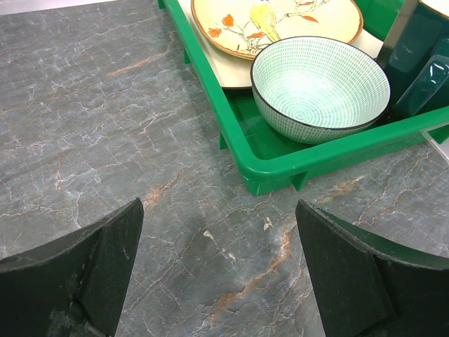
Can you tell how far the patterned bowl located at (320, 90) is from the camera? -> Approx. 259 millimetres.
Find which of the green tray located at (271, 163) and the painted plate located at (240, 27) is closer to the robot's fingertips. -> The green tray.
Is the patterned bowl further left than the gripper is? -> No.
